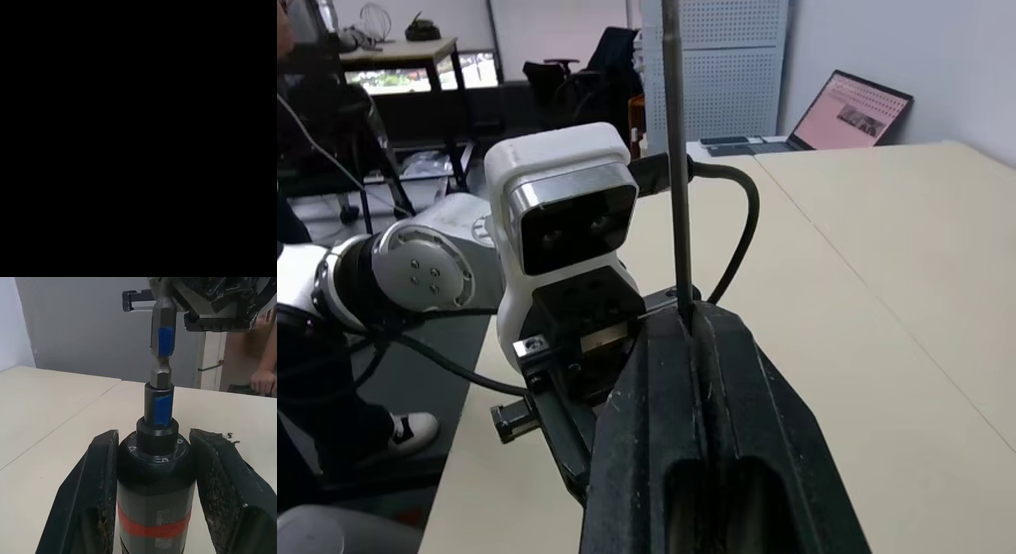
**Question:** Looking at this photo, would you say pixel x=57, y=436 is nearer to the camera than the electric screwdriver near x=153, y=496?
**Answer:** nope

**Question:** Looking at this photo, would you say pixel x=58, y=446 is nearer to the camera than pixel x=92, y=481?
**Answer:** nope

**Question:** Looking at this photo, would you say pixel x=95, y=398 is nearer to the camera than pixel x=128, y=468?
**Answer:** nope

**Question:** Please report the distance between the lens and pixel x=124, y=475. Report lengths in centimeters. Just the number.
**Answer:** 8.4

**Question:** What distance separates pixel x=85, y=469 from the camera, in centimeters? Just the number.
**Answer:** 6.7

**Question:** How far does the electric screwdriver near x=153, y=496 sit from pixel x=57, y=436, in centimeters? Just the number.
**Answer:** 31.8

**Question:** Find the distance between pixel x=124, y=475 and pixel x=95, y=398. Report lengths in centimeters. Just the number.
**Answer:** 42.0

